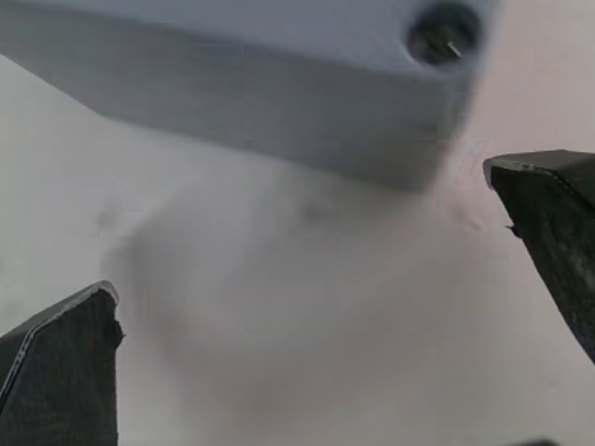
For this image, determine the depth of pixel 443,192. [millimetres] It's about 115 millimetres away.
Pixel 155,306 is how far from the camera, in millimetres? About 119 millimetres.
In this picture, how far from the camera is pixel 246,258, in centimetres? About 12.0 centimetres.
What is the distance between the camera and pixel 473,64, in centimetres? It's roughly 6.4 centimetres from the lens.
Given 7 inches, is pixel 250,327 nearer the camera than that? Yes
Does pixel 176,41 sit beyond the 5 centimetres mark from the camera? Yes
